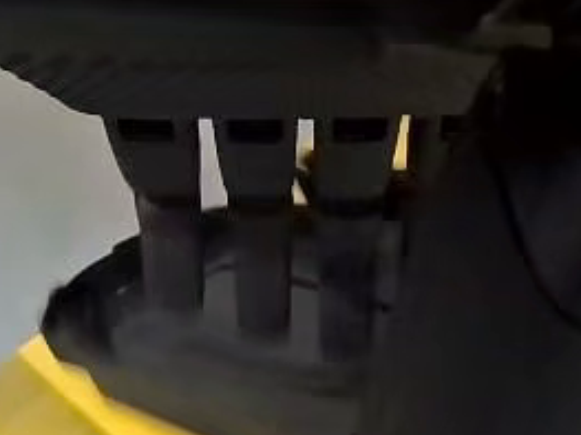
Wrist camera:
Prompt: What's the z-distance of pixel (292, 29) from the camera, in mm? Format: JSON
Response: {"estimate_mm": 64}

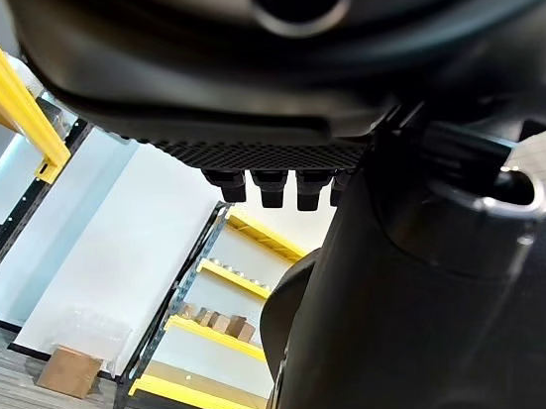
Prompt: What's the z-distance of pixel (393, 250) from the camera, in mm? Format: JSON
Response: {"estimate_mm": 63}

